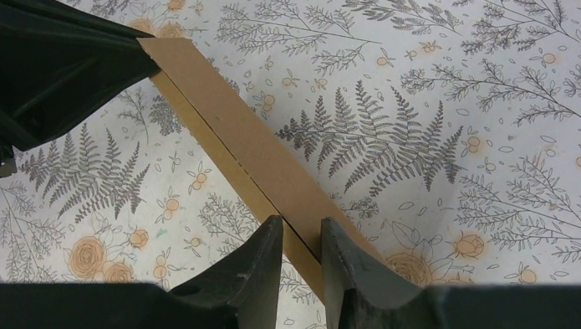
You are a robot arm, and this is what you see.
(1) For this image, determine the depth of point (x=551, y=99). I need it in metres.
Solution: It's 0.282 metres away.
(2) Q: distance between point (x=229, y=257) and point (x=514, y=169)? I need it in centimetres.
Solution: Approximately 26.1 centimetres.
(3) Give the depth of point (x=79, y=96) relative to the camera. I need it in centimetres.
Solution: Close to 19.2 centimetres.
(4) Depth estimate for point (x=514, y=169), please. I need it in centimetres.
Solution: I'd say 27.5 centimetres.
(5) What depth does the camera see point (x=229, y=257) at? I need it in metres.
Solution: Estimated at 0.099 metres.
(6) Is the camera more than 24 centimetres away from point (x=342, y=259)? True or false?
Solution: false
